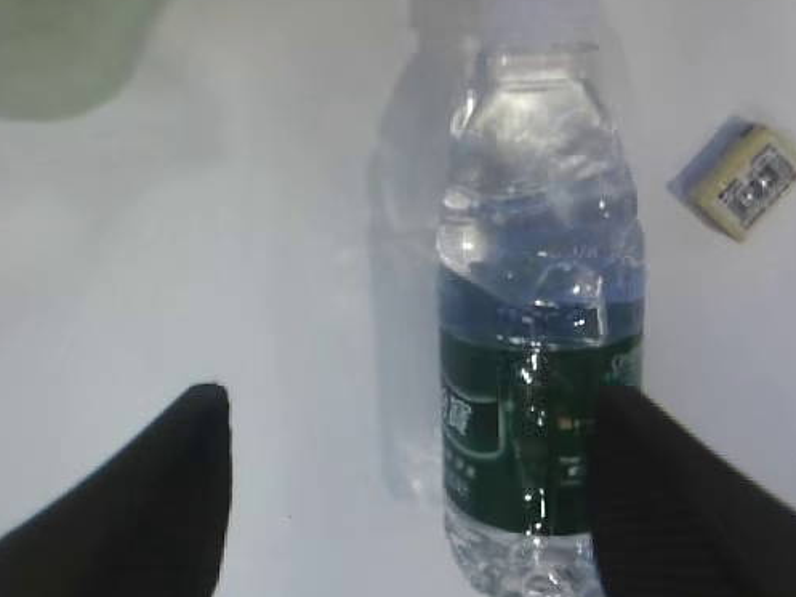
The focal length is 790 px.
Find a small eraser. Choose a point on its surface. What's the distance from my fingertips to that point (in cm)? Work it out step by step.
Where the fingertips would meet: pixel (410, 438), depth ≈ 12.0 cm
Small eraser: pixel (745, 180), depth ≈ 24.8 cm
Ahead = object depth - fingertip depth = 24.8 - 12.0 = 12.8 cm
Right of the fingertips ≈ 10.7 cm
Down from the fingertips ≈ -4.8 cm
Straight-line distance = sqrt(ahead^2 + right^2 + down^2) = sqrt(12.8^2 + 10.7^2 + (-4.8)^2) = 17.4 cm
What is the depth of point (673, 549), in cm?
8.9
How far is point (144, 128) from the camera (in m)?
0.24
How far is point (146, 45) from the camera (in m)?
0.24
